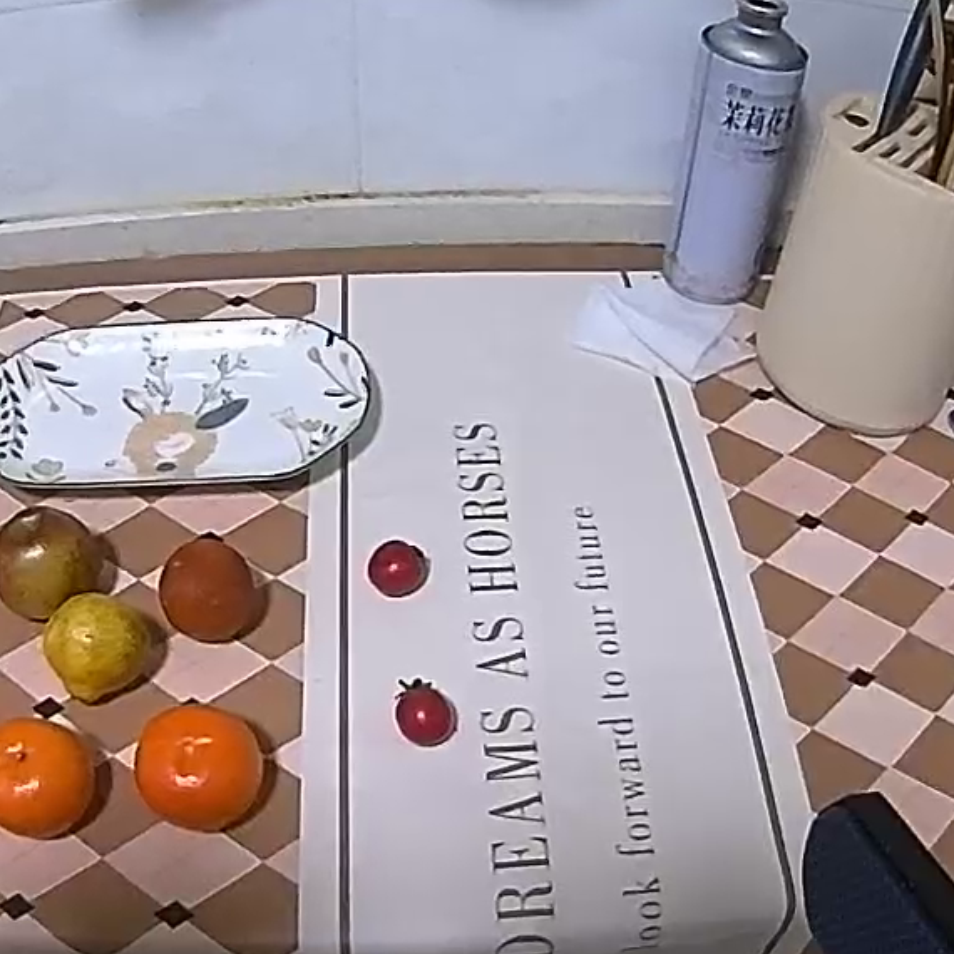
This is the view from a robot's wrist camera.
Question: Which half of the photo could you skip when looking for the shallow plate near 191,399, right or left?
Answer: Right.

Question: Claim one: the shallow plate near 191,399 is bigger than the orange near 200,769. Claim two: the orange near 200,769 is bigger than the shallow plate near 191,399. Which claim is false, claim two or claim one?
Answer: Claim two.

